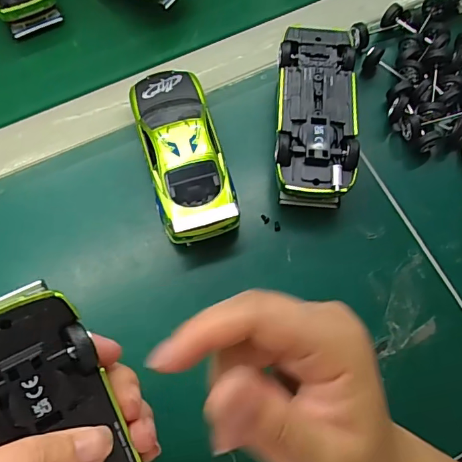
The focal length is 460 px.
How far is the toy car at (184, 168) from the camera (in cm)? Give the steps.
Opposite edges: (160, 71), (208, 239)
Real size ≈ 11.9 cm
Size in pixels = √((208 − 160)² + (239 − 71)²) = 175 px
Distance = focal length × real size ÷ size in pixels = 460 × 11.9 ÷ 175 = 31.3 cm
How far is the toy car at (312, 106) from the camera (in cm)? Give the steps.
Opposite edges: (322, 28), (314, 207)
Real size ≈ 12.6 cm
Size in pixels = √((322 − 314)² + (207 − 28)²) = 179 px
Distance = focal length × real size ÷ size in pixels = 460 × 12.6 ÷ 179 = 32.4 cm
